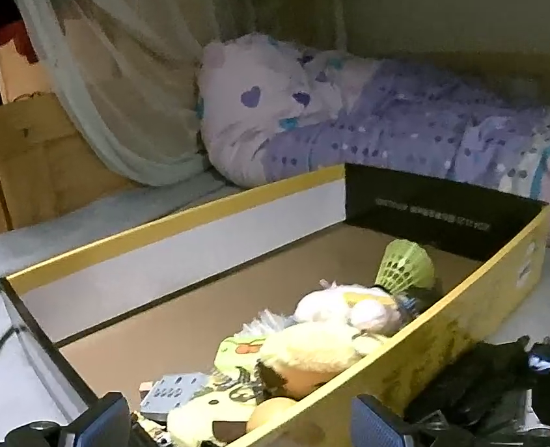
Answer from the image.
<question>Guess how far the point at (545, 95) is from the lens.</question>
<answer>About 51.1 in</answer>
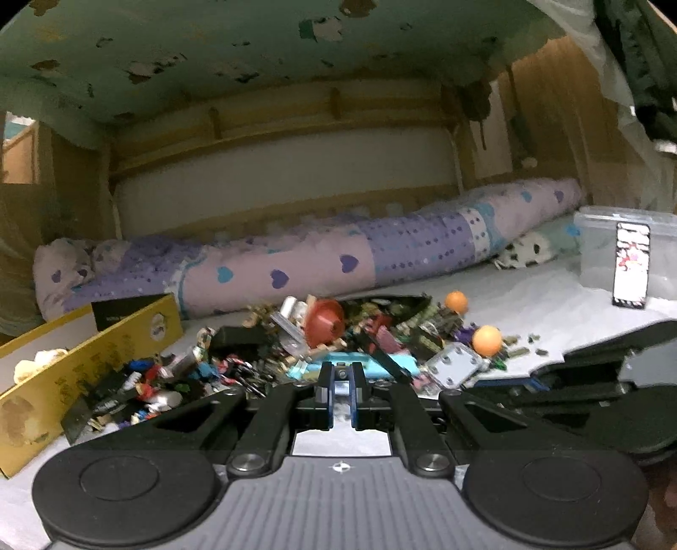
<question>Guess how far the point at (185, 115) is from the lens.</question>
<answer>About 50.8 in</answer>
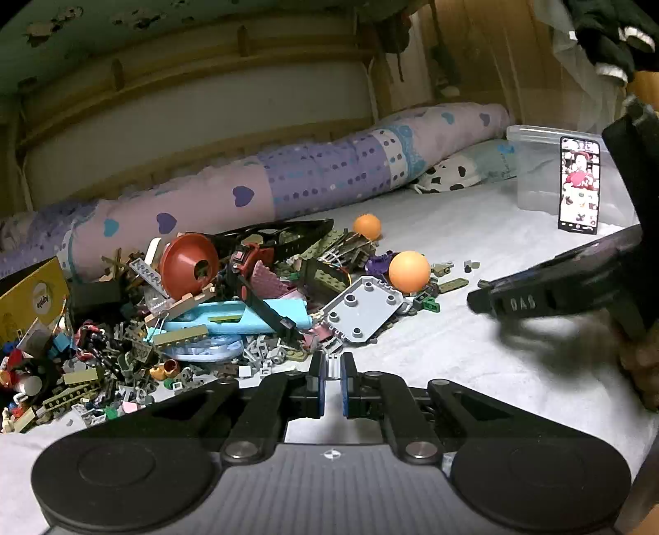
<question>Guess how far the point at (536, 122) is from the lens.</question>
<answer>About 27.8 in</answer>
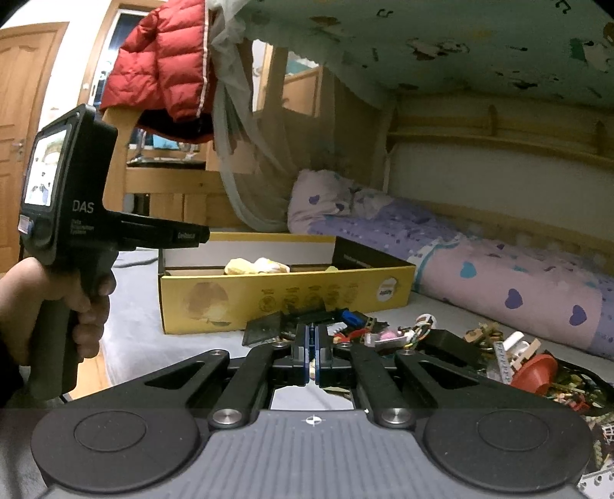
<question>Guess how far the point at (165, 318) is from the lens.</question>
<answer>About 14.9 in</answer>
